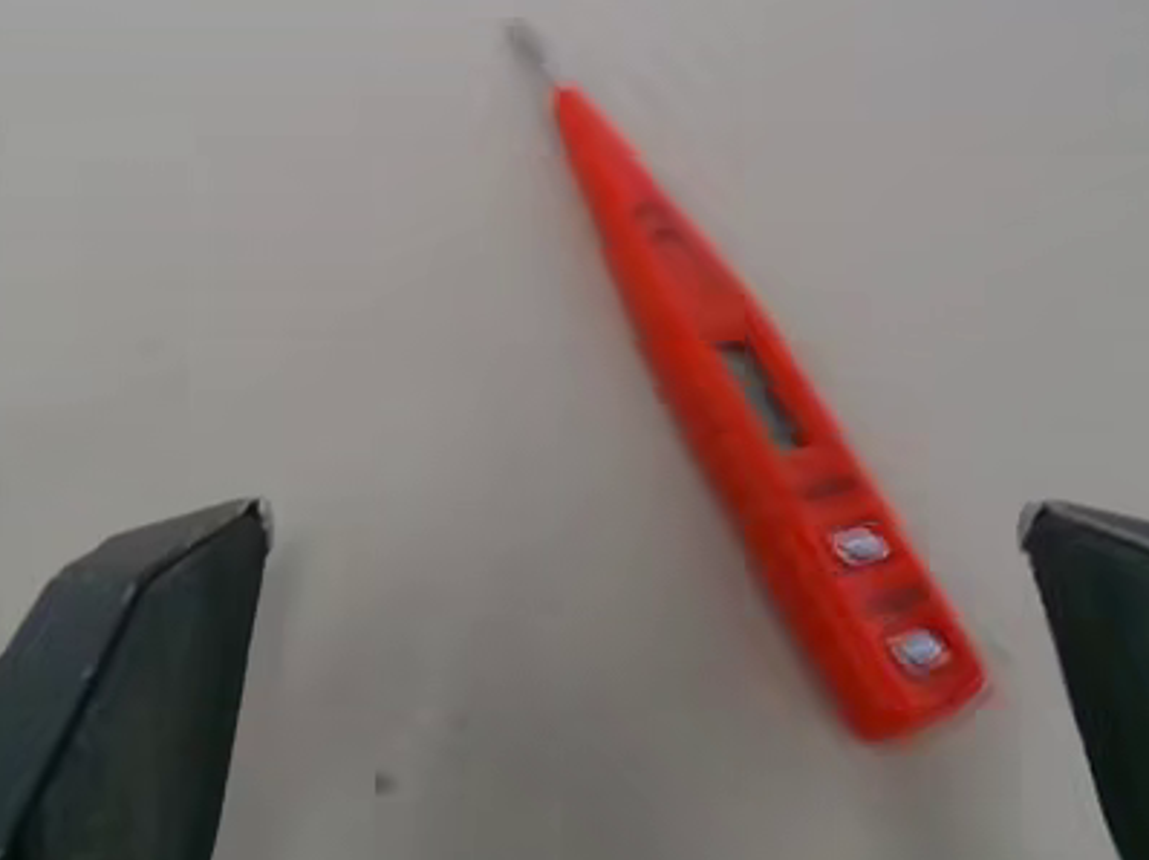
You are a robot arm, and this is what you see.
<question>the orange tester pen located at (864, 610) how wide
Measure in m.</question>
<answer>0.017 m</answer>
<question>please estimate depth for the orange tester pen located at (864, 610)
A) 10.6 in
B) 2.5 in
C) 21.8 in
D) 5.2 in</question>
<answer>D</answer>
